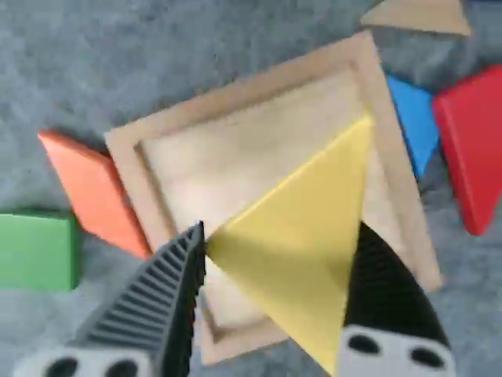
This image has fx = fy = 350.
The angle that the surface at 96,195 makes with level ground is 12°.
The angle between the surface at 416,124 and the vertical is 86°.
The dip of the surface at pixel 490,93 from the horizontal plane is 11°.
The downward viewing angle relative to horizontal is 81°.
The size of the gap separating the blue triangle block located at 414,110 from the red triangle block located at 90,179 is 12.4 cm.
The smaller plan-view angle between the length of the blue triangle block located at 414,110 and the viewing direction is 16°.
